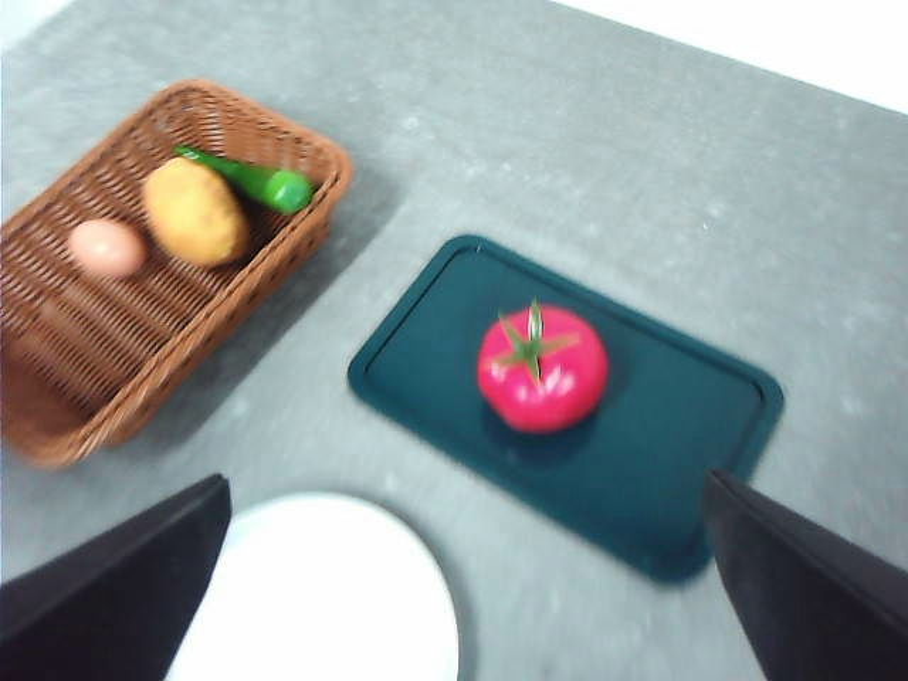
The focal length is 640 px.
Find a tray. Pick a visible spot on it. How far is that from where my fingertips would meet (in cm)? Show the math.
Where the fingertips would meet: at (470, 492), depth: about 12.3 cm
Tray: at (667, 468), depth: about 41.0 cm
Ahead = object depth - fingertip depth = 41.0 - 12.3 = 28.7 cm
Right of the fingertips: about 12.8 cm
Down from the fingertips: about 5.4 cm
Distance = sqrt(ahead^2 + right^2 + down^2) = sqrt(28.7^2 + 12.8^2 + 5.4^2) = 31.9 cm
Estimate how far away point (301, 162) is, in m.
0.49
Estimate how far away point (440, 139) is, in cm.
55.8
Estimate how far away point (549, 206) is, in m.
0.52
